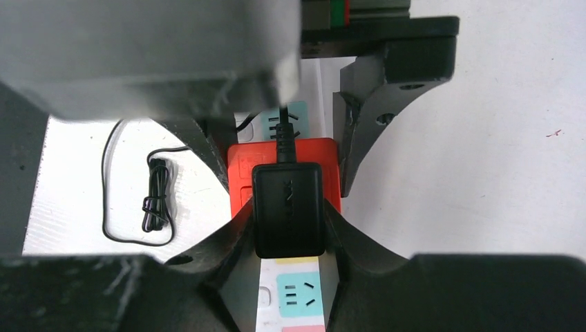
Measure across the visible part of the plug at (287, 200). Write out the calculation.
Actual size ≈ 3.4 cm
Endpoints: (285, 163), (291, 256)
Size in pixels = √((291 - 285)² + (256 - 163)²) = 93 px
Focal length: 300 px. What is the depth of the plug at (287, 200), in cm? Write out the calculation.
Distance from the camera = focal length × actual size / size in pixels = 300 × 3.4 / 93 = 11.0 cm
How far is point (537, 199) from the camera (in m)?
0.234
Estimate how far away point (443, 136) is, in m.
0.236
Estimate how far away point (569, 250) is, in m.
0.236
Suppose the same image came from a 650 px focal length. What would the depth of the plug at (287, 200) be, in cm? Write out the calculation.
Distance from the camera = focal length × actual size / size in pixels = 650 × 3.4 / 93 = 23.8 cm
